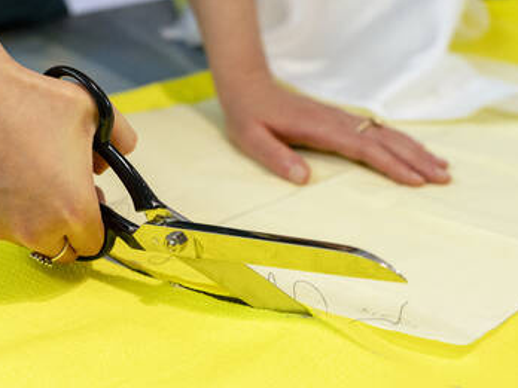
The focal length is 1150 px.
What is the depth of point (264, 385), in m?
0.591
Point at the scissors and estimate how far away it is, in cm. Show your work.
Pixel: (209, 238)
Opposite edges: (48, 75), (405, 280)
Size in pixels = sqrt((405 - 48)^2 + (280 - 75)^2) = 412 px
Physical size ≈ 22.3 cm
Depth = focal length * physical size / size in pixels = 1150 * 22.3 / 412 = 62.2 cm
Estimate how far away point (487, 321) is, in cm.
64.6
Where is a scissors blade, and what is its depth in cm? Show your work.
Pixel: (259, 250)
Opposite edges: (134, 235), (405, 280)
Size in pixels = sqrt((405 - 134)^2 + (280 - 235)^2) = 275 px
Physical size ≈ 14.4 cm
Depth = focal length * physical size / size in pixels = 1150 * 14.4 / 275 = 60.2 cm
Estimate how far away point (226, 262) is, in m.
0.627
